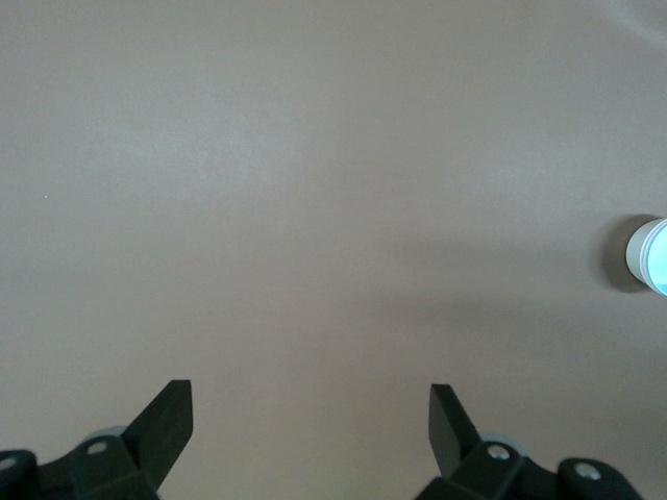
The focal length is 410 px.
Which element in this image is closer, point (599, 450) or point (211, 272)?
point (211, 272)

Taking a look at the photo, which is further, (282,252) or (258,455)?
(258,455)

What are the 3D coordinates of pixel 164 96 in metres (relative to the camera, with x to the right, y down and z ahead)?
(-0.242, -0.222, 0.562)

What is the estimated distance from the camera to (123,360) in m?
0.61

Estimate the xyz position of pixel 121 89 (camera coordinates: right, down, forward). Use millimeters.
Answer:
(-301, -232, 561)

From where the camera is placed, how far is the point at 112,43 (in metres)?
0.55

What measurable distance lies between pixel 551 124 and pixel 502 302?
10.48 inches

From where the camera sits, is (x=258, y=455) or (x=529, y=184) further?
(x=258, y=455)

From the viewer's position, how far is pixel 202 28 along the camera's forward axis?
551 mm

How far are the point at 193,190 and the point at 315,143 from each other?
188 millimetres

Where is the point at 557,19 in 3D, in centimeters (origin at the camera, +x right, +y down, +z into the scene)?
(30.4, -32.5, 55.2)

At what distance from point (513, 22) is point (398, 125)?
0.21m

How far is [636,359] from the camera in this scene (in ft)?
2.02

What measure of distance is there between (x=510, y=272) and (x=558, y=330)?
12.0 cm

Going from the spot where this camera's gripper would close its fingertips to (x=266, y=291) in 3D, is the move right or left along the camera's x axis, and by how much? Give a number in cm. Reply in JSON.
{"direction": "left", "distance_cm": 9.4}

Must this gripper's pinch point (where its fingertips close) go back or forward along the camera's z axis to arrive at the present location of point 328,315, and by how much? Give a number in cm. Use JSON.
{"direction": "forward", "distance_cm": 44.1}

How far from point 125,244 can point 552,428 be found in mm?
712

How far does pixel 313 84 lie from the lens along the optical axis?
56.2 cm

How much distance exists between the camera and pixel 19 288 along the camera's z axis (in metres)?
0.60

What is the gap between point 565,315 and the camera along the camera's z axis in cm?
60.8

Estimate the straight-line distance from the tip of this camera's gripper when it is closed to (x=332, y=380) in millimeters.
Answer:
473

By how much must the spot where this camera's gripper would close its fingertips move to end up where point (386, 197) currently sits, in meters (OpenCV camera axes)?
(0.082, -0.145, 0.419)

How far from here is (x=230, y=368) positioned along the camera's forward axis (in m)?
0.61

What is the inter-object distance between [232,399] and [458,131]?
1.712 feet

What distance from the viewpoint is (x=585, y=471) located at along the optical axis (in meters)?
0.10
